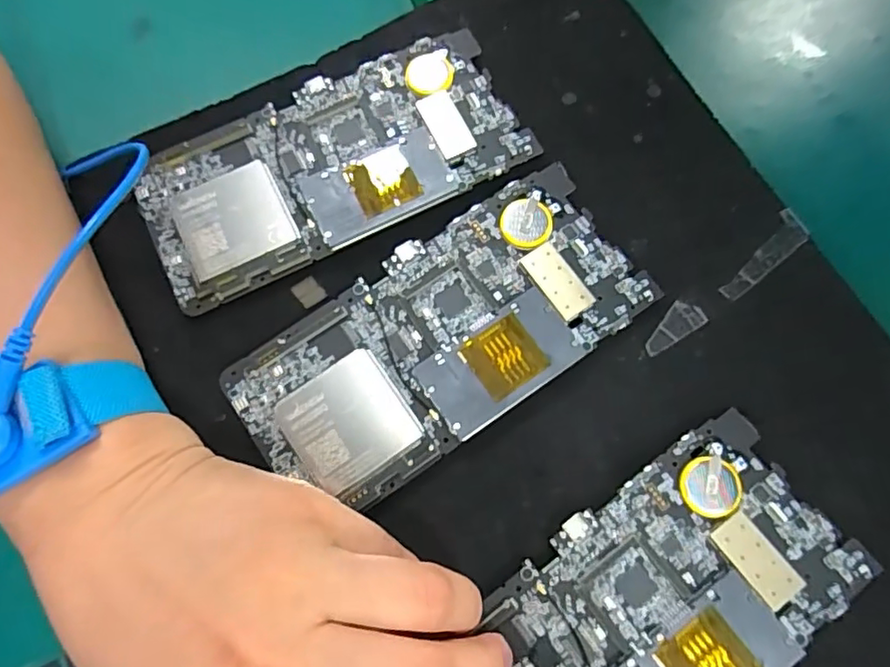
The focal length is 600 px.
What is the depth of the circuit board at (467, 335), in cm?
22.4
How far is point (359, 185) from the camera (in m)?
0.24
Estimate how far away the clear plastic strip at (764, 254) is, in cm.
23.1
